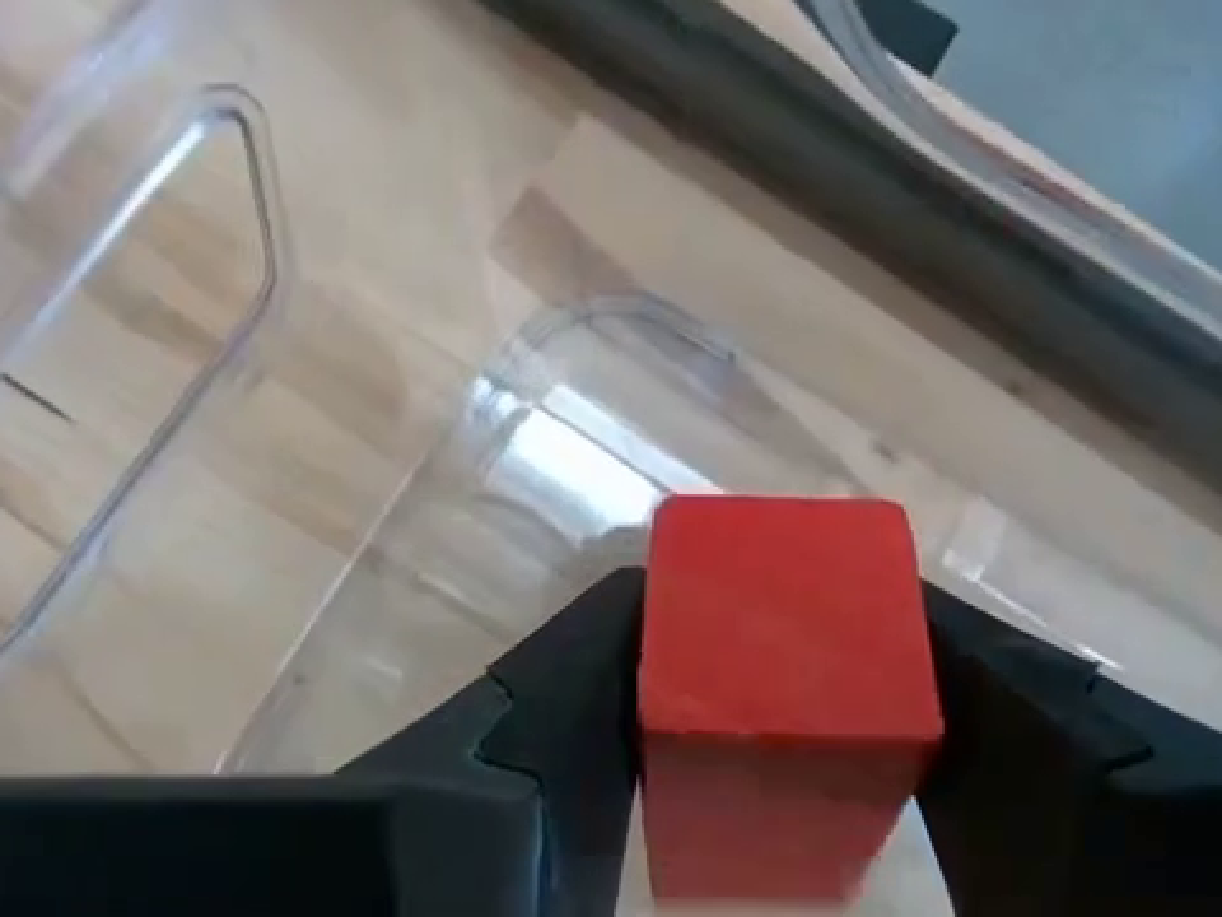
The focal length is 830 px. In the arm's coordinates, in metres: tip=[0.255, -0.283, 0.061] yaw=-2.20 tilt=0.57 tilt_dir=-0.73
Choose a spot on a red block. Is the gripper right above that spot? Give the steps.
Red block: at (780, 632)
Where the gripper would land: (775, 599)
Offset right in the picture ≈ -0.004 m
Offset up in the picture ≈ -0.004 m
Picture right, in the arm's axes = (cos(yaw), sin(yaw)) = (cos(-2.20), sin(-2.20)) = (-0.589, -0.808)
Picture up, in the arm's axes = (-sin(yaw), cos(yaw)) = (0.808, -0.589)
Move = offset right · picture right + offset up · picture up = -0.004 · (-0.589, -0.808) + (-0.004) · (0.808, -0.589) = (-0.001, 0.006) m
Goal = tip + move = (0.255, -0.283) + (-0.001, 0.006) = (0.254, -0.277) m
Distance to move = √((-0.001)² + 0.006²) = 0.006 m
Lined up (within 0.02 m)? 0.006 < 0.02, so yes
